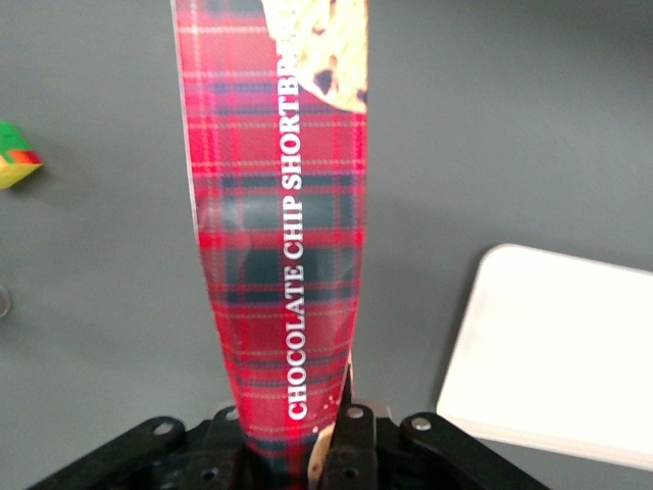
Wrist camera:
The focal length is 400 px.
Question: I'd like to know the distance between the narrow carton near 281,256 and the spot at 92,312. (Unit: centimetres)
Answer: 52.4

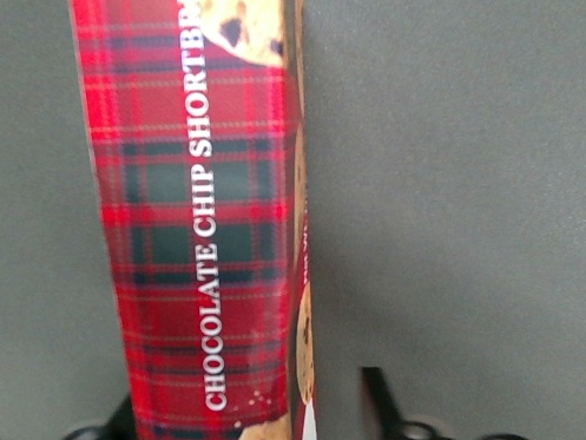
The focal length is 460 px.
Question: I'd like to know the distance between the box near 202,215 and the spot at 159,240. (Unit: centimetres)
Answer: 1.0

